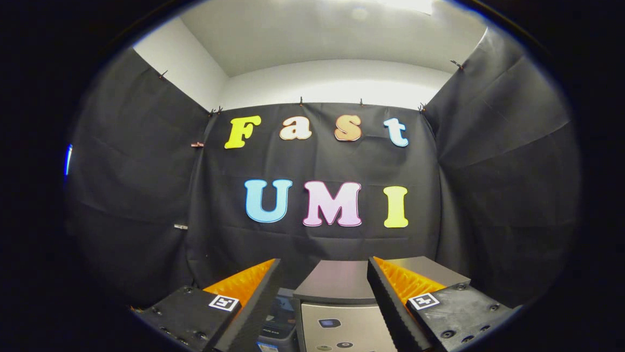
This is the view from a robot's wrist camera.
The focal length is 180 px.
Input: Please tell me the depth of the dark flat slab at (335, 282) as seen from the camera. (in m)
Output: 0.365
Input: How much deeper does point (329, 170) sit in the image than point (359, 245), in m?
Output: 0.203
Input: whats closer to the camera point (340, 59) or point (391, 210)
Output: point (391, 210)
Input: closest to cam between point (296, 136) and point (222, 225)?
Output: point (222, 225)
